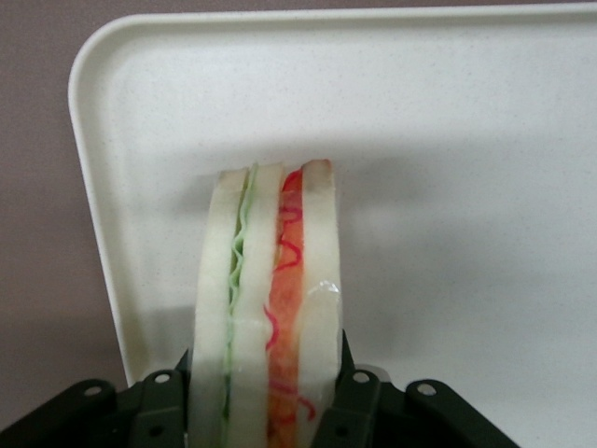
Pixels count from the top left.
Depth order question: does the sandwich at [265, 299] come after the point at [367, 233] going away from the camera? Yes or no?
No.

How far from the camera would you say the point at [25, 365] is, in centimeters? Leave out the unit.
19.4

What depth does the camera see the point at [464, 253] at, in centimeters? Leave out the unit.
18.0

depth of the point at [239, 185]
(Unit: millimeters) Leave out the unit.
136

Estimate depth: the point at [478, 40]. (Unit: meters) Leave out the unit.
0.152

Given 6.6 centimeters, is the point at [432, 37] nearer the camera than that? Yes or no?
No.

